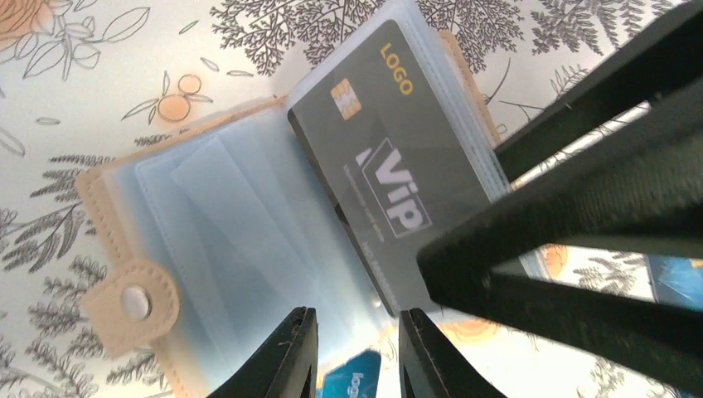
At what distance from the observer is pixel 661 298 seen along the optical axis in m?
0.17

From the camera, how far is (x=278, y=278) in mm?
129

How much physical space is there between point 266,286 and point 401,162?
6.5 centimetres

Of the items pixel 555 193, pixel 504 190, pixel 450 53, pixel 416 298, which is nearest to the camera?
pixel 555 193

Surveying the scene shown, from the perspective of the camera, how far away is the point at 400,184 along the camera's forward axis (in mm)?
111

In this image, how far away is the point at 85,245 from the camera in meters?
0.13

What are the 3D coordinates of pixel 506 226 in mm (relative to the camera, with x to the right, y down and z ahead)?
(29, 6, 69)

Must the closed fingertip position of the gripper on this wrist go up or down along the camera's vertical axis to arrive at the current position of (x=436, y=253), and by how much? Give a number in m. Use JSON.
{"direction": "up", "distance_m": 0.022}

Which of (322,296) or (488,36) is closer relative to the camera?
(322,296)

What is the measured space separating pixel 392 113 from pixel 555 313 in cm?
6.5

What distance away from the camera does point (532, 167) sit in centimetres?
9.8

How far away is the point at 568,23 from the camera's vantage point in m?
0.18

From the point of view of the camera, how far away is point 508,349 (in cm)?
15.4

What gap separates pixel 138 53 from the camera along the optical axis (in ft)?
0.45

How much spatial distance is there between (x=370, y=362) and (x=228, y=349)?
2.14 inches

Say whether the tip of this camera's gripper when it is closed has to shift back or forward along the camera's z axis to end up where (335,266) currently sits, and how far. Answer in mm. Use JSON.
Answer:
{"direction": "forward", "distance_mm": 39}

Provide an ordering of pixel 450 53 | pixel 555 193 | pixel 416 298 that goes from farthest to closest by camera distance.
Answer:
pixel 450 53
pixel 416 298
pixel 555 193

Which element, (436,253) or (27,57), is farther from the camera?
(27,57)

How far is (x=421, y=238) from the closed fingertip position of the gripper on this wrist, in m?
0.03

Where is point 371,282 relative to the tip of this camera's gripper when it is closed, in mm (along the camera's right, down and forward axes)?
(5, -3, 39)

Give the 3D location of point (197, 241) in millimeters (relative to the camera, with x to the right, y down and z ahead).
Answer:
(-55, 16, 127)

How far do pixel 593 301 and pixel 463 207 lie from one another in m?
0.04

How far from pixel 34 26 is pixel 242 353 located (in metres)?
0.14

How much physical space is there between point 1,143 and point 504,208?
0.16 m

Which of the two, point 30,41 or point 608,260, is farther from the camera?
point 608,260

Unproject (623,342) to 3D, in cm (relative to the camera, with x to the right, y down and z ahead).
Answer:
(5.0, 2.7, 6.6)

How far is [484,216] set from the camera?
7.3 cm
